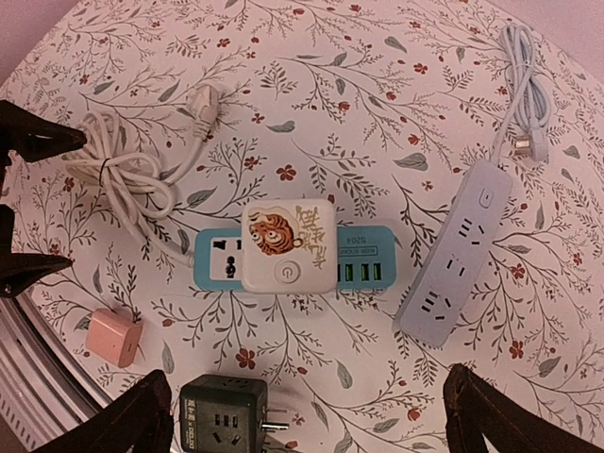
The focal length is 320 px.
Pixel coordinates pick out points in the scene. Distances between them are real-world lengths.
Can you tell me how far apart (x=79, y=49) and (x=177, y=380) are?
0.49 m

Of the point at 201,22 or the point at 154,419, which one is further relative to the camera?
the point at 201,22

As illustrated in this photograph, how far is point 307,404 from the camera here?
0.24 metres

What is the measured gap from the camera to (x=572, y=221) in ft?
0.89

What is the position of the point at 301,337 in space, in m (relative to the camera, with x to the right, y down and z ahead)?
(-0.002, 0.094, 0.257)

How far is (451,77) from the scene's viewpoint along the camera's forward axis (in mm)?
320

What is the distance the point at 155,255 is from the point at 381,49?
1.088ft

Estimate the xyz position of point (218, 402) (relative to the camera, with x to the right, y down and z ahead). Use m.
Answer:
(-0.058, 0.122, 0.193)

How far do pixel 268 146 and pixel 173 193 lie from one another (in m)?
0.10

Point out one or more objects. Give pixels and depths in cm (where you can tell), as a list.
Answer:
- teal power strip (215, 262): 24.5 cm
- white cube adapter (288, 247): 18.4 cm
- coiled white cable (123, 171)
- white plug (202, 102): 28.6 cm

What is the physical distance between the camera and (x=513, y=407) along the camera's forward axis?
6.1 centimetres

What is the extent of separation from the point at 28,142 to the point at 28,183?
185 millimetres

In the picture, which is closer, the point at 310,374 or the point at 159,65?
the point at 310,374

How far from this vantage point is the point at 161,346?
10.13 inches

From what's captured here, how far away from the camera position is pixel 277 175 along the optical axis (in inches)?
11.58

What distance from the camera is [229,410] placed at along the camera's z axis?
19.1 cm

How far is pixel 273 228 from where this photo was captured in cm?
18.6

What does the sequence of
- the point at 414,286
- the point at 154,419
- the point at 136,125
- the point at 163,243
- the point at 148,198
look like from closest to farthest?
the point at 154,419, the point at 414,286, the point at 163,243, the point at 148,198, the point at 136,125
